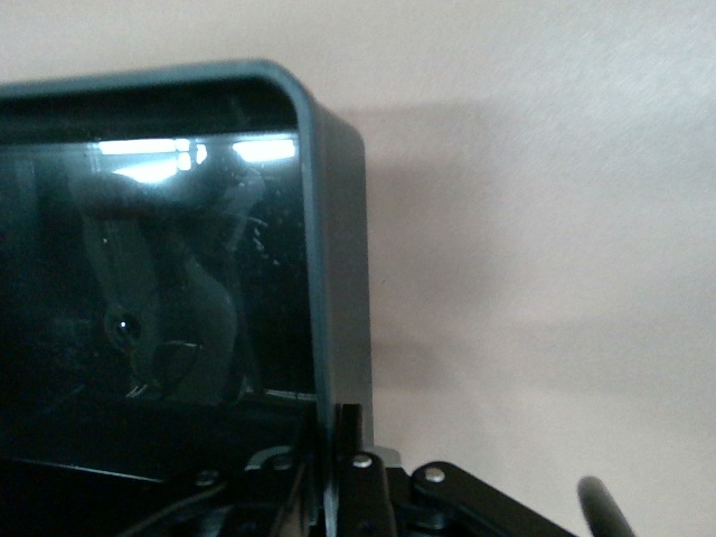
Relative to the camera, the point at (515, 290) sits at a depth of 21 centimetres.
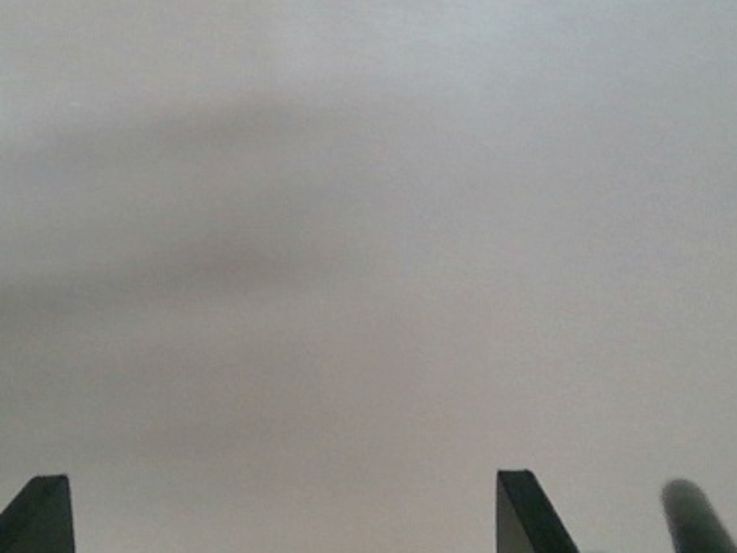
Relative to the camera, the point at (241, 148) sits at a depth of 53 centimetres.
